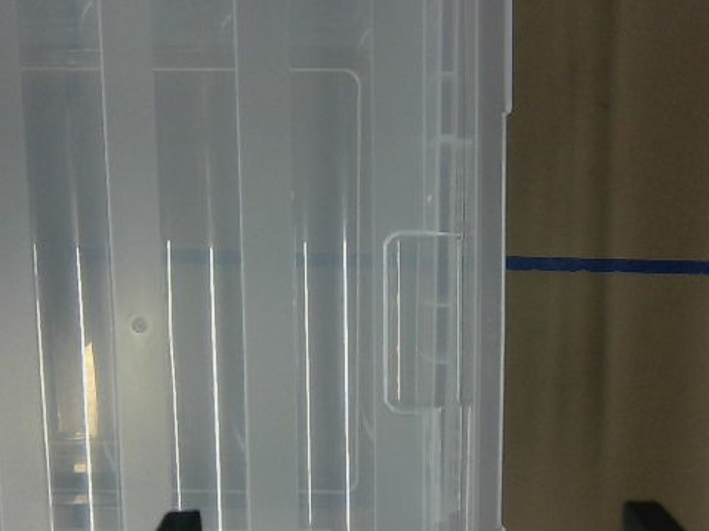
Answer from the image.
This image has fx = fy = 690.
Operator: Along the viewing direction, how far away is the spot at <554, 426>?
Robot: 51.1 cm
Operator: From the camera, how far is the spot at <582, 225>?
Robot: 49.6 cm
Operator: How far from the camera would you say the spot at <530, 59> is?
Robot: 48.4 cm
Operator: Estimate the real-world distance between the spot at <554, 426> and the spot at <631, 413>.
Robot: 5.8 cm
